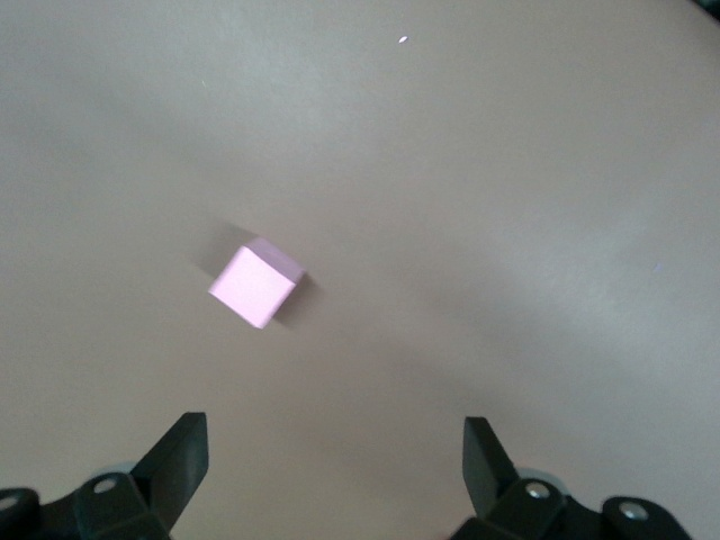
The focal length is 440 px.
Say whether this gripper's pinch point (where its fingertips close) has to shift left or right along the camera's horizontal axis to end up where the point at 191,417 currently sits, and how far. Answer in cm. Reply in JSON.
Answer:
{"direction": "left", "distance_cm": 4.6}

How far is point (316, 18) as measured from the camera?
1.417 feet

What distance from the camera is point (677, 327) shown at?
487 millimetres

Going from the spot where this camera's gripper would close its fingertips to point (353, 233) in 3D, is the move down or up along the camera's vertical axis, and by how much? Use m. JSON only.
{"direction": "up", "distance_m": 0.107}

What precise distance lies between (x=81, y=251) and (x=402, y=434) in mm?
431

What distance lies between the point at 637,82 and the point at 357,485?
55.0cm

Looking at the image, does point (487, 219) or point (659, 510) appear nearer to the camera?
point (659, 510)

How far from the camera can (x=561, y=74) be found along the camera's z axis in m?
0.435

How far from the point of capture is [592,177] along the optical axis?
0.455m

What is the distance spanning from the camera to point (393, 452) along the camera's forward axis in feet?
1.752

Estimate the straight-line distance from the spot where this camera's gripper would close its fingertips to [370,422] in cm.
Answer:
38.1

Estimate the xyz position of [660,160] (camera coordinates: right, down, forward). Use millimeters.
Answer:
(309, -119, 449)

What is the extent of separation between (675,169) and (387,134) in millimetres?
302

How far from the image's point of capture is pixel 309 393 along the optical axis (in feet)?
1.708

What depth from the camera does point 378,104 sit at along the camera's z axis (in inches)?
17.61

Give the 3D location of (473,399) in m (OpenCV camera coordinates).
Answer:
(0.130, 0.148, 0.515)

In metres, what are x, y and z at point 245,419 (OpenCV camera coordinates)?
(-0.144, 0.176, 0.531)

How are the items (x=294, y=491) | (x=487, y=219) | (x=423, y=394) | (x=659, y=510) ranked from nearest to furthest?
(x=659, y=510)
(x=487, y=219)
(x=423, y=394)
(x=294, y=491)

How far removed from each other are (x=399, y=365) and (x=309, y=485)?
199 millimetres

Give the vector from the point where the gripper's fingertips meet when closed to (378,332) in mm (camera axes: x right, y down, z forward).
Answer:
(28, 4, 336)

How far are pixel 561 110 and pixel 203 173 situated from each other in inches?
15.01

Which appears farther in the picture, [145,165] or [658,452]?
[658,452]

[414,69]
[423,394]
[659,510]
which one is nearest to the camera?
[659,510]

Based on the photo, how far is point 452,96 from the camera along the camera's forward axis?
443mm

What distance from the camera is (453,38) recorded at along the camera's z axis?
431 millimetres

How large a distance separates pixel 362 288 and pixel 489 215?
0.159 meters

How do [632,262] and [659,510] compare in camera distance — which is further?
[632,262]
